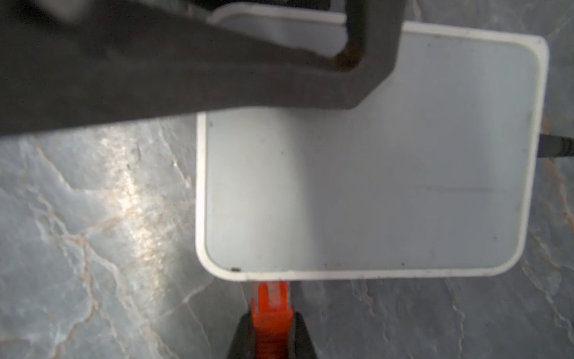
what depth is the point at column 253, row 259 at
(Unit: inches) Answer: 3.1
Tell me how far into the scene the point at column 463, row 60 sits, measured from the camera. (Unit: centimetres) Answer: 8.4
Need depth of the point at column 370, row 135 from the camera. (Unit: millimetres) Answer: 81
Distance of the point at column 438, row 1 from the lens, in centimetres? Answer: 10.1
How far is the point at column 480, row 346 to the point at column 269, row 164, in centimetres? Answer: 12.2
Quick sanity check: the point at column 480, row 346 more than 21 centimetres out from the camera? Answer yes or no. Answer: No.
